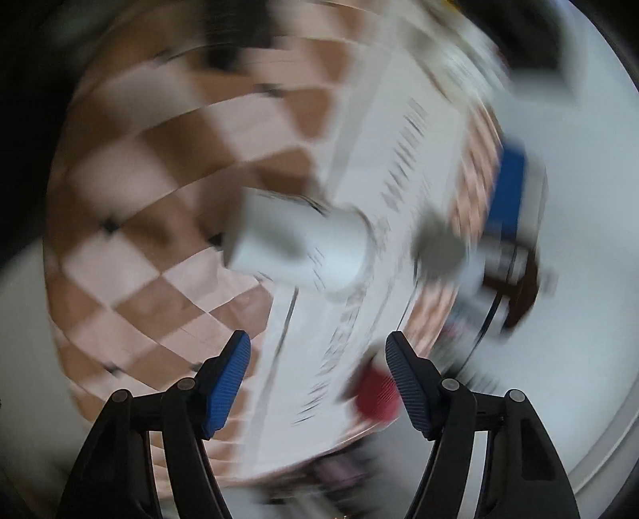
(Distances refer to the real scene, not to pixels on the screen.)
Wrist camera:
- Distance (the spot at pixel (260, 175), the spot at pixel (398, 430)): 124.9 inches.
- closer to viewer the spot at pixel (398, 430) vs the spot at pixel (338, 185): The spot at pixel (338, 185).
- range to the spot at pixel (223, 196): 6.3 inches.
